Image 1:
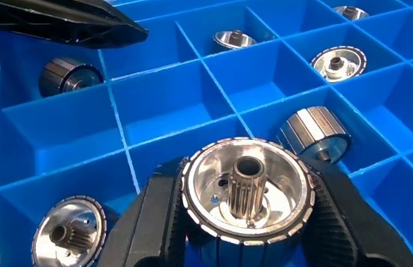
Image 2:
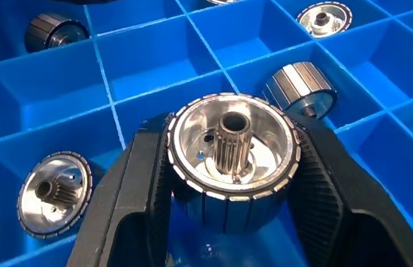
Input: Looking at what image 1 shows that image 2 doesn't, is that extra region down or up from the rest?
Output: up
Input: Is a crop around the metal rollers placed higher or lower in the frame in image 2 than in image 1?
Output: higher
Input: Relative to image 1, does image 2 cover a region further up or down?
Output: down
